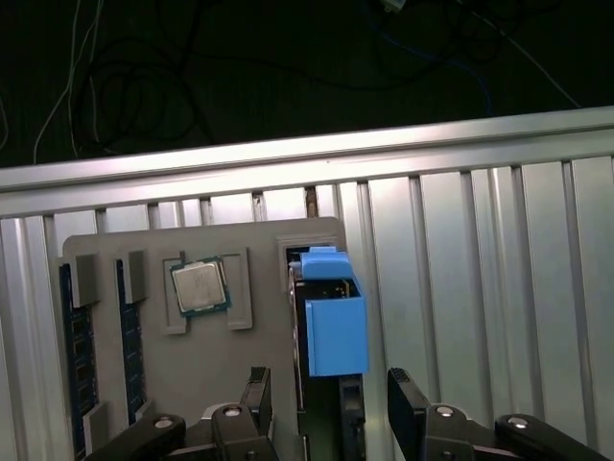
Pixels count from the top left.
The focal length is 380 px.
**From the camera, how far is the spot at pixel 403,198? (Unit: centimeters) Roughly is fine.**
29 cm

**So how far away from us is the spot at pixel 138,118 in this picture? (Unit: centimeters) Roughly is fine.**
108 cm

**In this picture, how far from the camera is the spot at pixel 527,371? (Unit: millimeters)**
292 mm

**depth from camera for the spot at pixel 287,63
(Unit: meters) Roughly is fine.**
1.08 m

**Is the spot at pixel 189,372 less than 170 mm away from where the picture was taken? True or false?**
false

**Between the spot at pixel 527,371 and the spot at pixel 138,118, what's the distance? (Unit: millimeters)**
1116 mm

